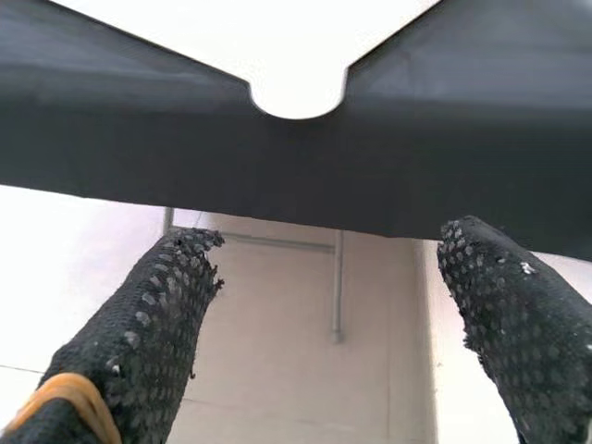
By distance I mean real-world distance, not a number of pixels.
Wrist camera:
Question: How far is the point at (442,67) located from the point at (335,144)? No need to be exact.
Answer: approximately 0.09 m

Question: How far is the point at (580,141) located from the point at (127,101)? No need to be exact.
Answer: approximately 0.30 m

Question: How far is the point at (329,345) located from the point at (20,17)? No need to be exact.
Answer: approximately 0.72 m

